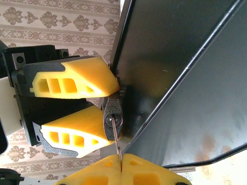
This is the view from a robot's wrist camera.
The front-to-back separation from point [67, 118] back to point [101, 36] is 0.657 metres.
Seen from the camera, the padlock located at [112, 112] lies at a depth of 0.113 metres.
The z-distance from the camera to point [55, 122] is 0.143 metres.
For point [236, 182] versus point [27, 87], the deeper object is point [236, 182].
Of the pair point [117, 84] and point [129, 172], the one farther out is point [117, 84].
The Euclidean distance from the padlock located at [112, 112] to point [55, 122] measures 0.060 metres.
The 3D distance between point [117, 84] and point [236, 182] comes to 0.232 metres.
